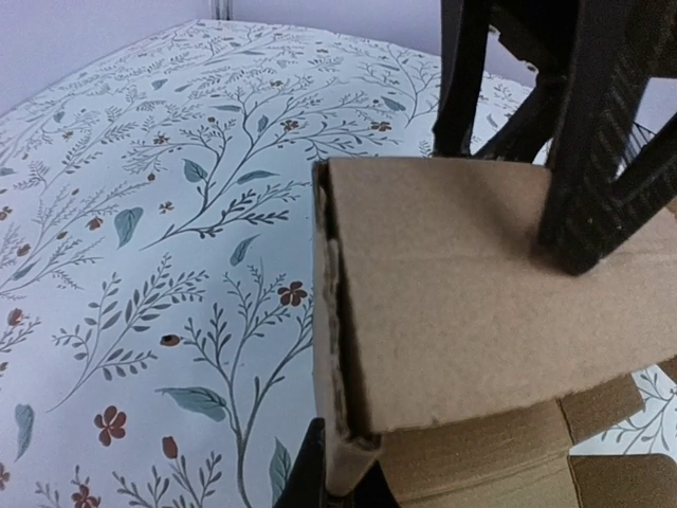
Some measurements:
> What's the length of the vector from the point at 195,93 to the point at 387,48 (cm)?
About 28.2 cm.
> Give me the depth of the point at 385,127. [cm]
It's about 28.8 cm away.
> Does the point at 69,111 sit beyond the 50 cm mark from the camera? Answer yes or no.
no
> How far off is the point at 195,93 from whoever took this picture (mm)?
About 316 mm.
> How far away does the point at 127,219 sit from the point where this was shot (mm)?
197 mm or so.
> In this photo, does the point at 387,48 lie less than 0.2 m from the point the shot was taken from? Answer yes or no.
no
